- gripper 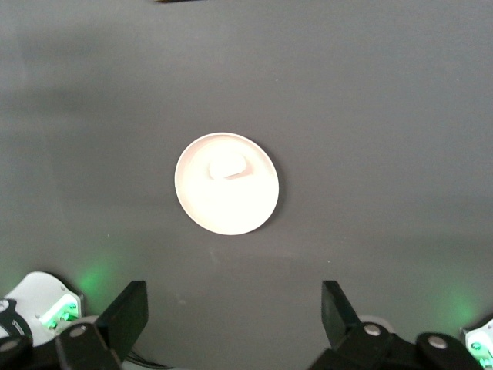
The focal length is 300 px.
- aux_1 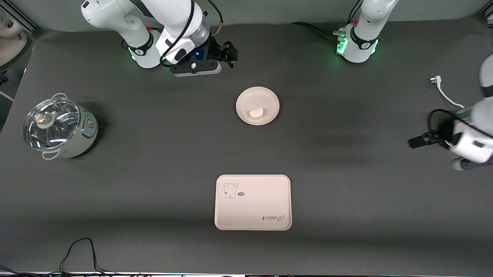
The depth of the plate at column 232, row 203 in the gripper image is 568 mm.
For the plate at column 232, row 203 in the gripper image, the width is 191 mm.
